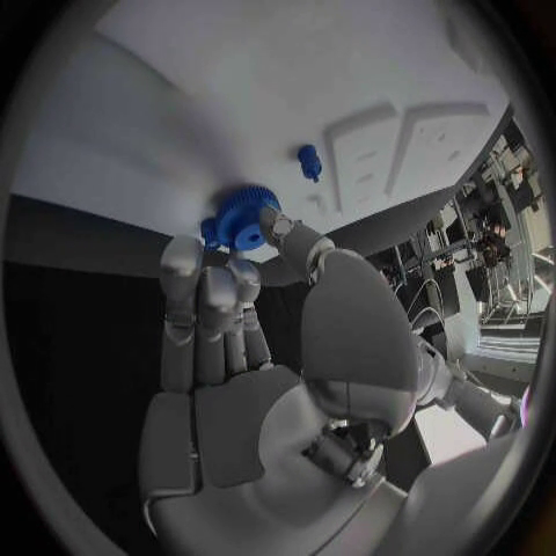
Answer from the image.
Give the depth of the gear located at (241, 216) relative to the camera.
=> 4.7in.
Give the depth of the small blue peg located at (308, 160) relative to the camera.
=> 3.6in.
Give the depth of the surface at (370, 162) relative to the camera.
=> 4.0in.
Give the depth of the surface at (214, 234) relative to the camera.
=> 5.4in.
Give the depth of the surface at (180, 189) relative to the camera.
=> 3.8in.
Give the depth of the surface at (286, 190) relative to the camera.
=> 5.3in.
